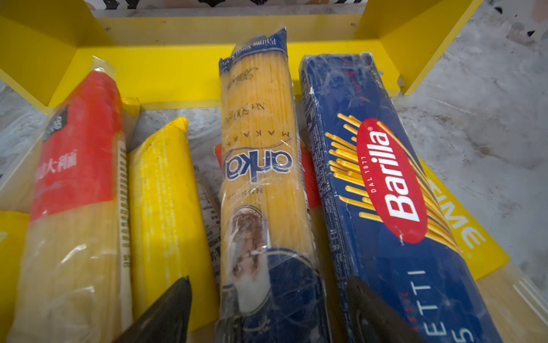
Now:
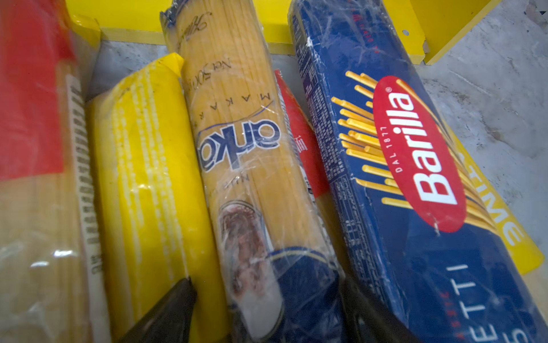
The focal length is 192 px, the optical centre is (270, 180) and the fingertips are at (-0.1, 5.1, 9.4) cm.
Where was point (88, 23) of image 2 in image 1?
[132, 101]
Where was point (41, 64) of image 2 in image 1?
[104, 137]
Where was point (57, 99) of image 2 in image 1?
[112, 156]
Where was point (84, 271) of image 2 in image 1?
[119, 264]
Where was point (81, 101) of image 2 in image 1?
[124, 155]
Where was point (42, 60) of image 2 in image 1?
[105, 134]
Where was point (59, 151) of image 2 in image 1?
[110, 187]
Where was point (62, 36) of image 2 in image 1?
[117, 117]
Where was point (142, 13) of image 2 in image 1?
[169, 89]
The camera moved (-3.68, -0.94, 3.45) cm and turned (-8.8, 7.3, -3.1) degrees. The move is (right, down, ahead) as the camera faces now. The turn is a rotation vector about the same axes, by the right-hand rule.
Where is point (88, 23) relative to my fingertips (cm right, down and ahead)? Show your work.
Match in image 1: (132, 101)
Lens distortion: small, but non-square pixels can throw off triangulation
Depth ≈ 17.1 cm
Right of the camera ≈ -16.1 cm
Down from the camera ≈ -13.1 cm
Offset = (right, down, depth) − fingertips = (-16.1, -13.1, 17.1) − (-0.1, 5.1, 9.4) = (-16.0, -18.2, 7.7) cm
Between the fingers? no
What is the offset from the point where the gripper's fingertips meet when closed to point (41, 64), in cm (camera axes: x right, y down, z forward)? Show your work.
Match in image 1: (104, 137)
Lens distortion: small, but non-square pixels can throw off triangulation
Depth ≈ 8.6 cm
Right of the camera ≈ -10.2 cm
Down from the camera ≈ -4.9 cm
Offset = (right, down, depth) − fingertips = (-10.2, -4.9, 8.6) − (-0.1, 5.1, 9.4) = (-10.1, -10.0, -0.8) cm
Between the fingers? no
